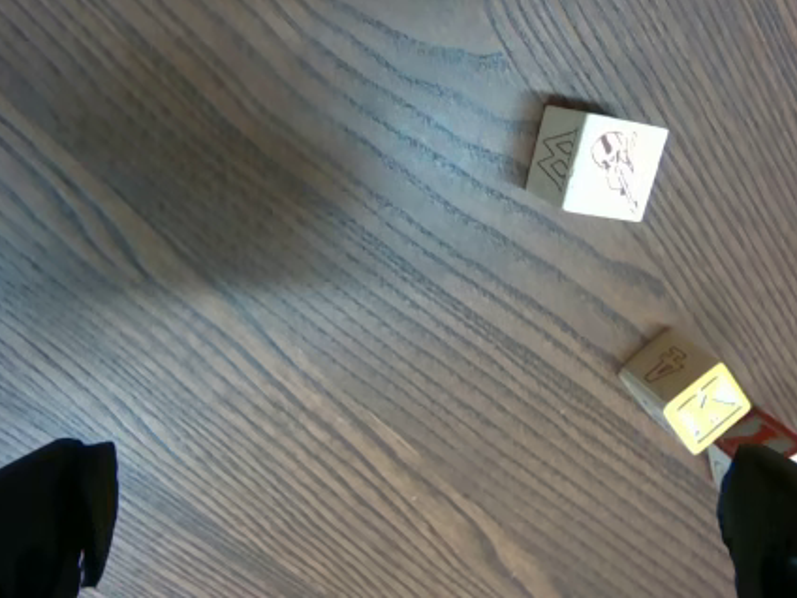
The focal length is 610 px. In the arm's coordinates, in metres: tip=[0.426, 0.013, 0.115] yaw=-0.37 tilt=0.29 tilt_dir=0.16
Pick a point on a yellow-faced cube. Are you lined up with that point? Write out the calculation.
Yellow-faced cube: at (679, 380)
Where the gripper would land: (303, 253)
Gap right in the image: about 0.135 m
Gap up in the image: about -0.050 m
Image right, in the arm's axes = (cos(yaw), sin(yaw)) = (cos(-0.37), sin(-0.37)) = (0.932, -0.362)
Image up, in the arm's axes = (-sin(yaw), cos(yaw)) = (0.362, 0.932)
Move = gap right * image right + gap up * image up = 0.135 * (0.932, -0.362) + (-0.050) * (0.362, 0.932) = (0.108, -0.095) m
Target = tip + move = (0.426, 0.013) + (0.108, -0.095) = (0.534, -0.082) m
Distance to move = sqrt(0.108^2 + (-0.095)^2) = 0.144 m
Lined up (within 0.02 m)? 0.144 >= 0.02, so no
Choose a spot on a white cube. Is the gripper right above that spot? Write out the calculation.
White cube: at (600, 153)
Where the gripper would land: (303, 253)
Gap right in the image: about 0.088 m
Gap up in the image: about 0.035 m
Image right, in the arm's axes = (cos(yaw), sin(yaw)) = (cos(-0.37), sin(-0.37)) = (0.932, -0.362)
Image up, in the arm's axes = (-sin(yaw), cos(yaw)) = (0.362, 0.932)
Move = gap right * image right + gap up * image up = 0.088 * (0.932, -0.362) + 0.035 * (0.362, 0.932) = (0.095, 0.001) m
Target = tip + move = (0.426, 0.013) + (0.095, 0.001) = (0.521, 0.014) m
Distance to move = sqrt(0.095^2 + 0.001^2) = 0.095 m
Lined up (within 0.02 m)? 0.095 >= 0.02, so no
